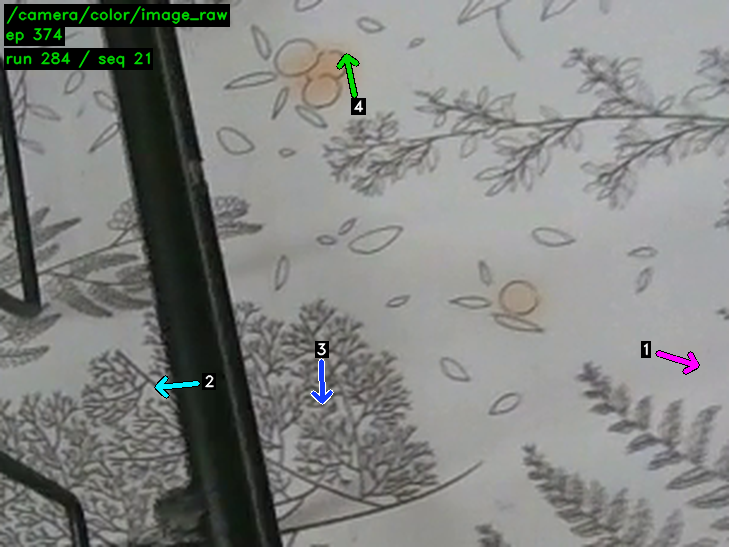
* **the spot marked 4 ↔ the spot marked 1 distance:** 9.8 cm.
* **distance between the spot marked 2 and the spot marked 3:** 3.6 cm.
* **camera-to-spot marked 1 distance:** 18.8 cm.
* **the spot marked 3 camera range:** 19.4 cm.
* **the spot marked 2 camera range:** 19.8 cm.
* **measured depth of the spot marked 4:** 21.1 cm.
